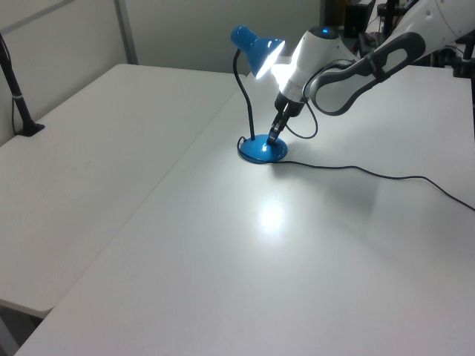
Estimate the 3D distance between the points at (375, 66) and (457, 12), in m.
0.17
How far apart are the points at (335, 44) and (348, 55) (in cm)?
4.0
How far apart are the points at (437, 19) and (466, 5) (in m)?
0.05
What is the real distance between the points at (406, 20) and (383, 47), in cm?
6.8
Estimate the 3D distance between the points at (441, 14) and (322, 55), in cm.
25.9
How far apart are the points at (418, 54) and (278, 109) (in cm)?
37.6
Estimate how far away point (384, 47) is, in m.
0.91
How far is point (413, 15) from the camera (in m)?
0.89
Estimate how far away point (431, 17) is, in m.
0.87
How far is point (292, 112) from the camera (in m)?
1.16
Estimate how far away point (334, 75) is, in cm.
97.3
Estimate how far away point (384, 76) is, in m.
0.93
